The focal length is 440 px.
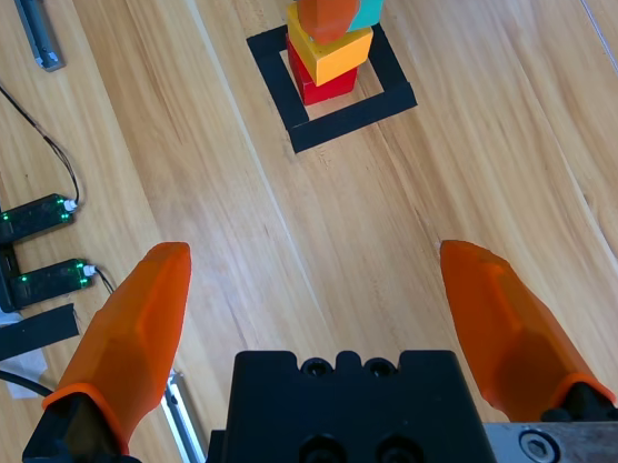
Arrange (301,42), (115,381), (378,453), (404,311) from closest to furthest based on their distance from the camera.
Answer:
(378,453) → (115,381) → (301,42) → (404,311)

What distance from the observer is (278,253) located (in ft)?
1.08

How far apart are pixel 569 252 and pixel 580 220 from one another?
0.086 ft

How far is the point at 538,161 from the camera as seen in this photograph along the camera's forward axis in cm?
33.5

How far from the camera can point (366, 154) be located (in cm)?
33.6

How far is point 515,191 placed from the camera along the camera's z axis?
333 mm

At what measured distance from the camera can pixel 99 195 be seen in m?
0.33

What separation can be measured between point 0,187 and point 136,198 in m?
0.11

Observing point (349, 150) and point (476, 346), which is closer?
point (476, 346)

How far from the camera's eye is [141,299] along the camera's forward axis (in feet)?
0.35

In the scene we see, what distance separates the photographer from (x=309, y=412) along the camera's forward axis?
0.07 m

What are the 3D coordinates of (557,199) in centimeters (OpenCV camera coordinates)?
(18.8, -2.4, 33.2)

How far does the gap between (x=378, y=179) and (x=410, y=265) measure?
0.07m

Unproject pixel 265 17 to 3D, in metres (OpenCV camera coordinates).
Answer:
(-0.035, -0.171, 0.346)

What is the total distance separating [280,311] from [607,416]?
25.4 cm

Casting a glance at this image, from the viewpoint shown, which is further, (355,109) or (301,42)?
(355,109)

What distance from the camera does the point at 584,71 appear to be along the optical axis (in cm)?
34.1

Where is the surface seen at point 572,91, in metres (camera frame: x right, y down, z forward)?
(0.205, -0.109, 0.339)

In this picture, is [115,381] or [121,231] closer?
[115,381]

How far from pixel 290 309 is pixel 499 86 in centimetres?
23.6

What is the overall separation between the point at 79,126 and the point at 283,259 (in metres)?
0.19

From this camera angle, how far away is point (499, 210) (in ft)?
1.09

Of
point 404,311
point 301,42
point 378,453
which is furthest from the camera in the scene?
point 404,311
